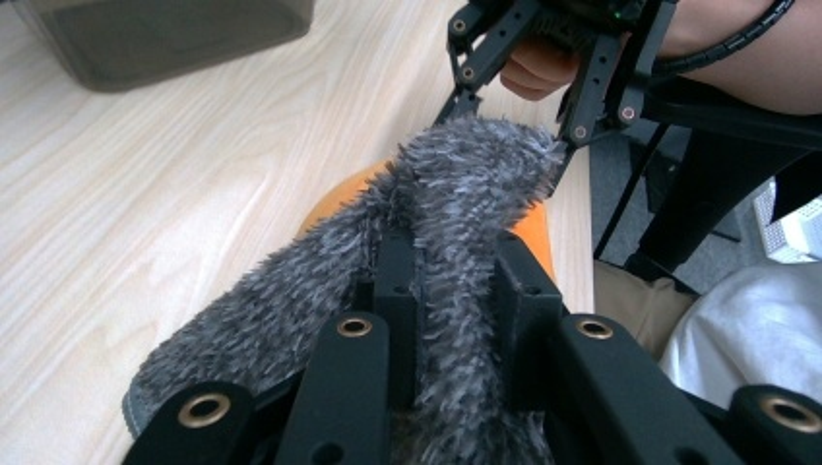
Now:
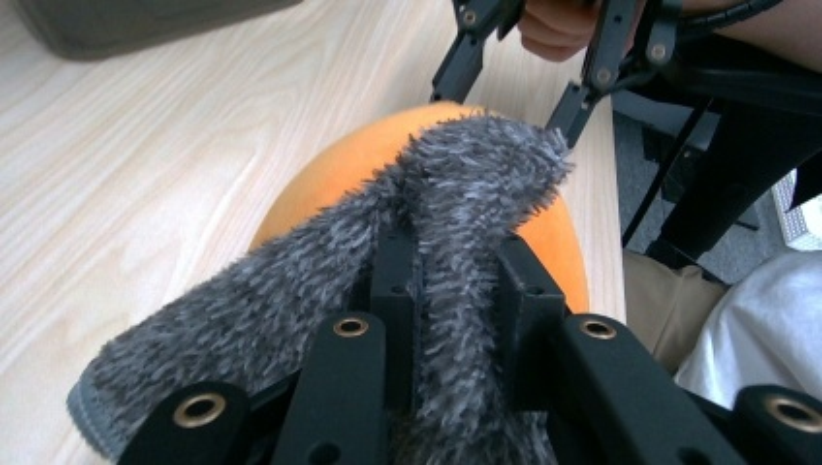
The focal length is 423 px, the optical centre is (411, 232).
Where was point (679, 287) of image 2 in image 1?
[651, 298]
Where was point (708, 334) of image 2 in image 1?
[675, 341]
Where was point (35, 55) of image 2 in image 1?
[67, 87]
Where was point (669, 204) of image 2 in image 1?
[655, 216]
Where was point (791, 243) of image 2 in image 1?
[772, 254]
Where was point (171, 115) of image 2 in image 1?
[189, 142]
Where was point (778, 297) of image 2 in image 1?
[736, 307]
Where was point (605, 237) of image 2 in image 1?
[578, 253]
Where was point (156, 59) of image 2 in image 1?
[174, 89]
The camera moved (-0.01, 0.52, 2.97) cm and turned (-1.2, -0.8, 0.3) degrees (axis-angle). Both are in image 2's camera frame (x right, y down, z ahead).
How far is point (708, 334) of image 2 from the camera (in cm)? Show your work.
Same point in image 1: (675, 341)
Lens distortion: small
Corrected for the turn = (675, 341) rotated by (1.2, 0.8, -0.3) degrees = (682, 331)
Shift in x = 682 - 708 = -26 px
Pixels from centre = 682 - 411 = 271 px
Depth = (focal length × move right - pixels from centre × move ahead) / shift = (423 × (-0.01) - 271 × 2.97) / (-26) = (-4.23 - 804.87) / (-26) = -809.1 / (-26) = 31.1 cm
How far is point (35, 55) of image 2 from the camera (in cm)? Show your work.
Same point in image 1: (67, 87)
Lens distortion: small
Corrected for the turn = (67, 87) rotated by (1.2, 0.8, -0.3) degrees = (73, 81)
Shift in x = 73 - 35 = 38 px
Pixels from centre = 73 - 411 = -338 px
Depth = (focal length × move right - pixels from centre × move ahead) / shift = (423 × (-0.01) - (-338) × 2.97) / 38 = (-4.23 - (-1003.86)) / 38 = 999.63 / 38 = 26.3 cm
